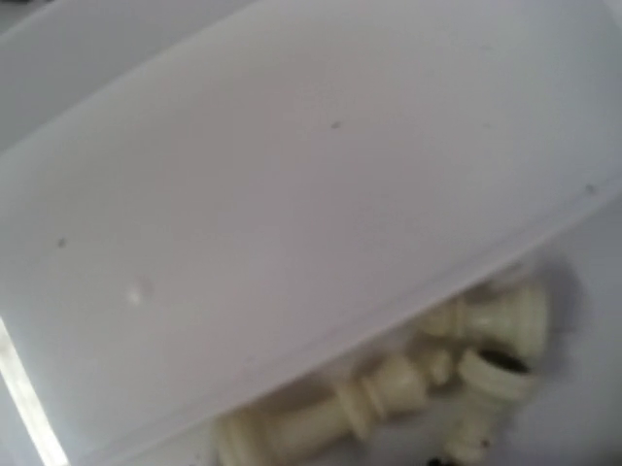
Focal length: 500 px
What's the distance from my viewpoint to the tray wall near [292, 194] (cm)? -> 10.2 centimeters
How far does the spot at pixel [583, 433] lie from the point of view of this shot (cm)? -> 8.9 centimeters
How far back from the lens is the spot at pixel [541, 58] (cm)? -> 10.0 centimeters
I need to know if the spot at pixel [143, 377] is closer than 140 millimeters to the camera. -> Yes
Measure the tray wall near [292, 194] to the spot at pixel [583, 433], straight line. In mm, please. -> 78 millimeters
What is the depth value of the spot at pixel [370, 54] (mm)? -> 104 millimeters
